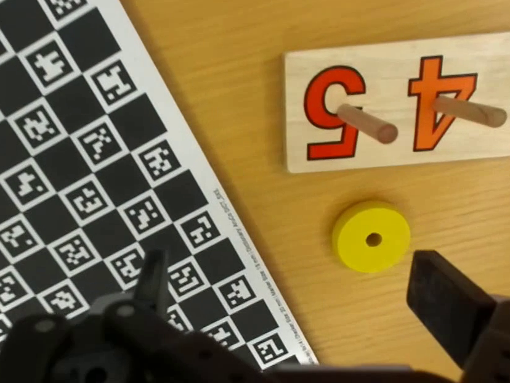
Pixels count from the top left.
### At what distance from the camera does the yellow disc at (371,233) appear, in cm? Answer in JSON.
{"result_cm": 22.6}

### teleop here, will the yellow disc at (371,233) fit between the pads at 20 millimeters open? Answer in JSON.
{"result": false}

